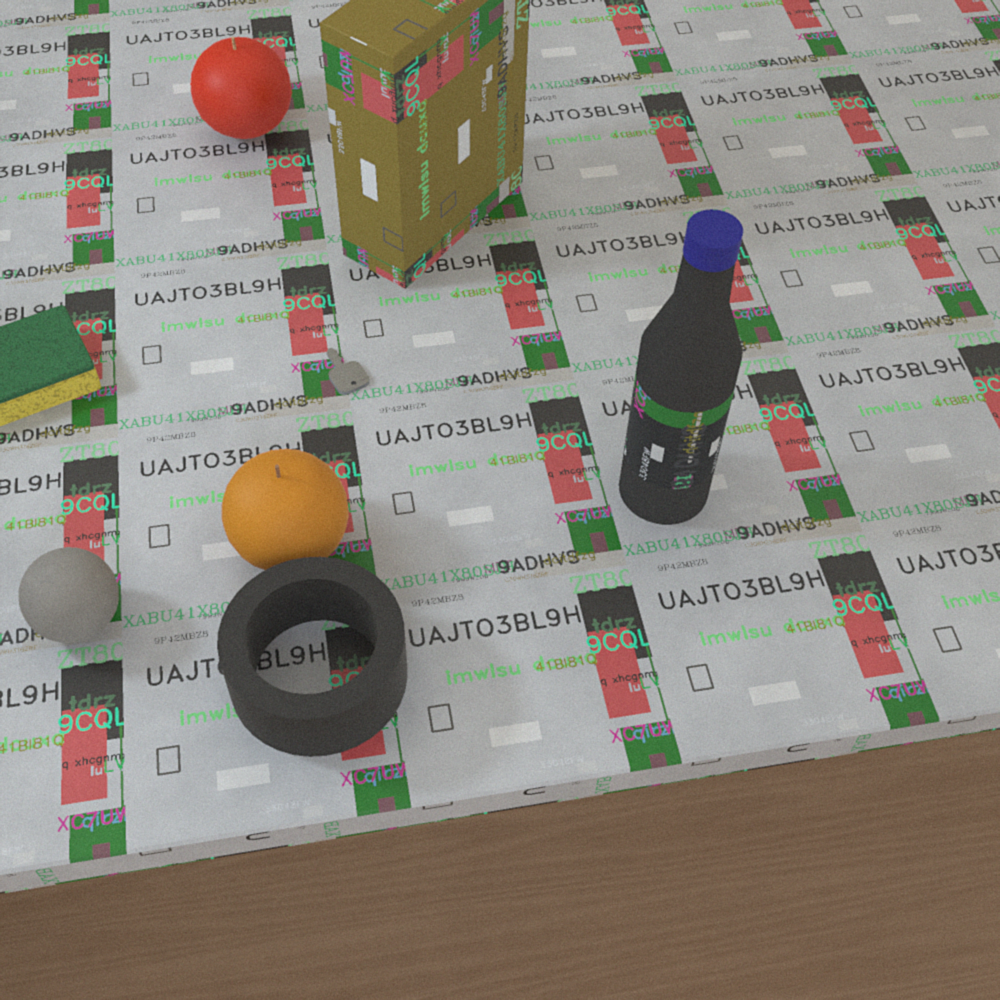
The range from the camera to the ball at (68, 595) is 77.7 centimetres.
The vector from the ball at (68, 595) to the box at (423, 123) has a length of 38.8 centimetres.
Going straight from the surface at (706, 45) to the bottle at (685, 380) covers 53.9 centimetres.
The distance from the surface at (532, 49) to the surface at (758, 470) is 48.3 centimetres.
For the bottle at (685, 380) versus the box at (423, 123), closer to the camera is the bottle.
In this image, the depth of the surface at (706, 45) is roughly 118.2 centimetres.
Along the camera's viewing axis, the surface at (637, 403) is 80.9 centimetres out.
